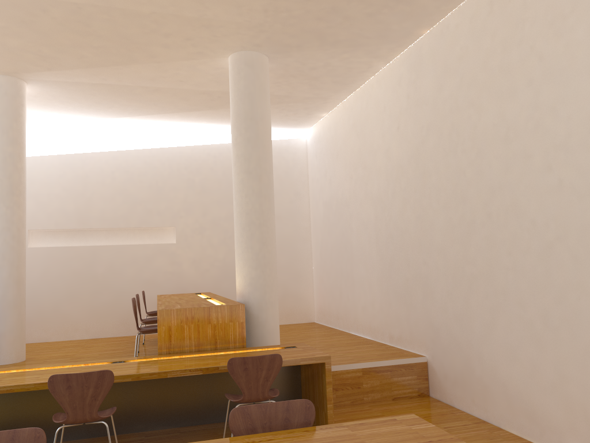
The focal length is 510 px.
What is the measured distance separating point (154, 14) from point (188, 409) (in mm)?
3458

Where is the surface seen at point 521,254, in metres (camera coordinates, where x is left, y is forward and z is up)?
(-1.63, 3.66, -0.24)

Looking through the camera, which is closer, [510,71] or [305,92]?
[510,71]

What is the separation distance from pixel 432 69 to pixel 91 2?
3.09m

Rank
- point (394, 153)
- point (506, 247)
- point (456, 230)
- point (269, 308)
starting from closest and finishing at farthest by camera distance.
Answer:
point (506, 247)
point (456, 230)
point (269, 308)
point (394, 153)

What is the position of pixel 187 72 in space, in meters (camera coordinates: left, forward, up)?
(1.23, 5.86, 1.71)

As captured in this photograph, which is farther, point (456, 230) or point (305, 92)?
point (305, 92)

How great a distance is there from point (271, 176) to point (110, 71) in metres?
2.28

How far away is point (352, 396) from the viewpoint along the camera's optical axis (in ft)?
15.5

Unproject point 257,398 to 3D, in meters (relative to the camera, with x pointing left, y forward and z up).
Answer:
(0.26, 3.55, -1.23)

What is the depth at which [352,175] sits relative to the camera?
22.2 feet

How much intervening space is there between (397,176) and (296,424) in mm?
3688

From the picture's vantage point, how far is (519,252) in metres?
3.69

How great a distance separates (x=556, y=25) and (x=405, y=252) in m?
2.67

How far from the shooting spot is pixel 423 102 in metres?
4.95

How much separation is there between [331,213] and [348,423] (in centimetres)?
549

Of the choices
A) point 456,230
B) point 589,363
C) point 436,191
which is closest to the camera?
point 589,363

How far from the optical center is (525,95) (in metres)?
3.60

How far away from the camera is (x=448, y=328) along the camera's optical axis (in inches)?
181

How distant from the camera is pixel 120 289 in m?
7.76

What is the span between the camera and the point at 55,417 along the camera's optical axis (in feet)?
10.8

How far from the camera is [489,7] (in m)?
3.96

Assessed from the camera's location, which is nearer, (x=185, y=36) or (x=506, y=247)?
(x=506, y=247)
